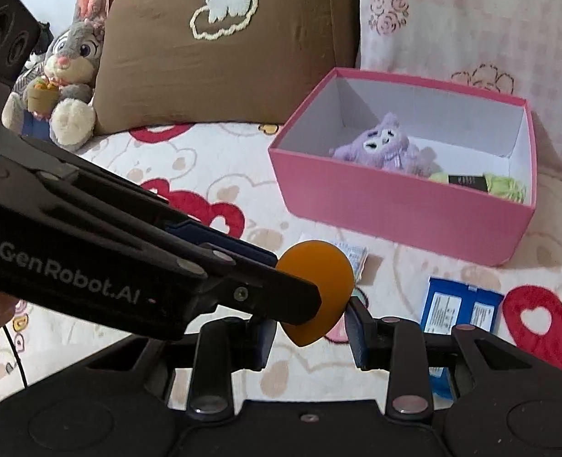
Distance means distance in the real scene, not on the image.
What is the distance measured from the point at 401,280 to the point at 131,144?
597 mm

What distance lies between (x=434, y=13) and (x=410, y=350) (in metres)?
0.44

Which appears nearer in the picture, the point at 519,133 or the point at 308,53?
the point at 519,133

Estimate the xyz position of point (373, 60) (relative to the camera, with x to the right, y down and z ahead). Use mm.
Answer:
(129, -244, 437)

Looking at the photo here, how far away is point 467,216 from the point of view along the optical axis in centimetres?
29.2

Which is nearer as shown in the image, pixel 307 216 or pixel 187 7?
pixel 307 216

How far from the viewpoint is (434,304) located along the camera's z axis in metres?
0.31

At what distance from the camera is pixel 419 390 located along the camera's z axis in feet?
0.19

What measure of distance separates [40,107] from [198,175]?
514mm

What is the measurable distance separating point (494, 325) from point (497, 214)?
110mm

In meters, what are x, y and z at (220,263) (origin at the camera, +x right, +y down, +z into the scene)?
(-0.017, 0.010, 0.094)

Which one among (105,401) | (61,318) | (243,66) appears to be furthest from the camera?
(243,66)

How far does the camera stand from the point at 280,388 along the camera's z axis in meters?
0.30

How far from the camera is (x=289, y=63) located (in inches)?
18.71

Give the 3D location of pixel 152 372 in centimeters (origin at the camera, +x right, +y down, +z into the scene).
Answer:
(-3.1, 3.3, 7.1)

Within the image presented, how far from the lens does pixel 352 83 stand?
46.4cm

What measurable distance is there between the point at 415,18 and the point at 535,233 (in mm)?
317

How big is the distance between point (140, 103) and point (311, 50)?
388 millimetres

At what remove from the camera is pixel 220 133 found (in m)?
0.60

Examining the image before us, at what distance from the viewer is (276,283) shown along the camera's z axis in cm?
11.2

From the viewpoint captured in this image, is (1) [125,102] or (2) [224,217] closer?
(2) [224,217]

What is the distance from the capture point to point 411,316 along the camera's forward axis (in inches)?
12.70

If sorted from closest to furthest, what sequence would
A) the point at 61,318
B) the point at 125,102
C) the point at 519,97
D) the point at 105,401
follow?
1. the point at 105,401
2. the point at 519,97
3. the point at 61,318
4. the point at 125,102
